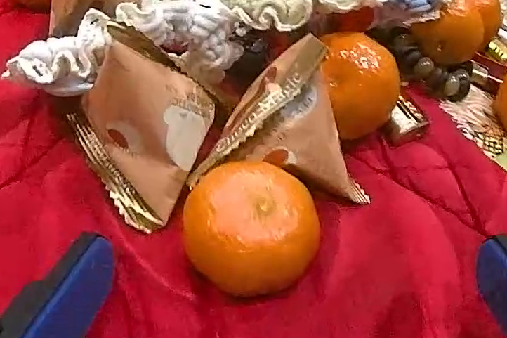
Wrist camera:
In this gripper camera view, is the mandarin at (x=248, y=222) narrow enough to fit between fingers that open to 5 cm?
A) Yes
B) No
A
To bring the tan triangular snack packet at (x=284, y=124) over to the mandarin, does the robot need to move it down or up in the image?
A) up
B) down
B
